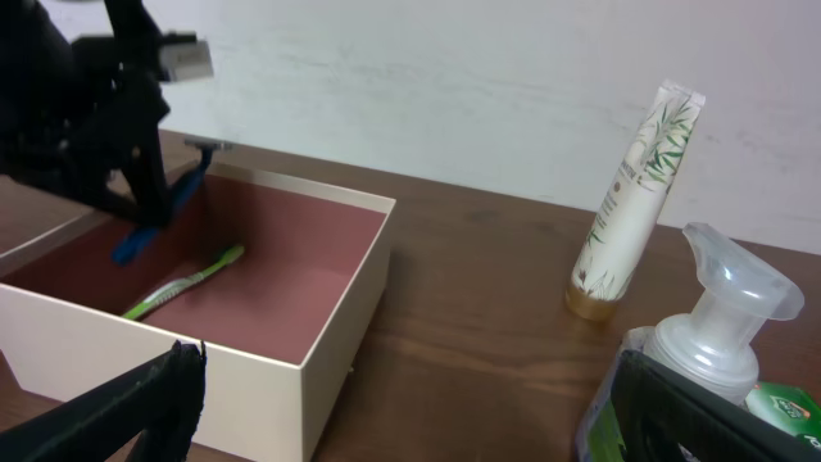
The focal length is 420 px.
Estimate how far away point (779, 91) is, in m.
0.47
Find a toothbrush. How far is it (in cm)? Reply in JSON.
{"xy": [181, 284], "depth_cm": 34.8}
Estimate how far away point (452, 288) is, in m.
0.40
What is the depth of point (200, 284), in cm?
36.1
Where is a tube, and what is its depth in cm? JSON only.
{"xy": [617, 238], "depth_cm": 33.5}
